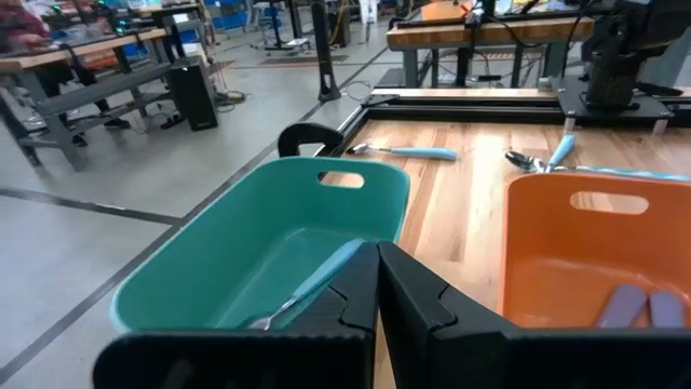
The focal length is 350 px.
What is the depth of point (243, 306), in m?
0.283
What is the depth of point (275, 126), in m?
3.036
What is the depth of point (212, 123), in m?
3.175
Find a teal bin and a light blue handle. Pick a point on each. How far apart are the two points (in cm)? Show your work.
Teal bin: pixel (229, 268), depth ≈ 28.9 cm
Light blue handle: pixel (439, 152), depth ≈ 46.5 cm
Offset across the image ≈ 25.0 cm
Depth offset = 46.5 − 28.9 = 17.6 cm
Total distance = √(offset across the image² + depth offset²) = √(25.0² + 17.6²) = 30.6 cm
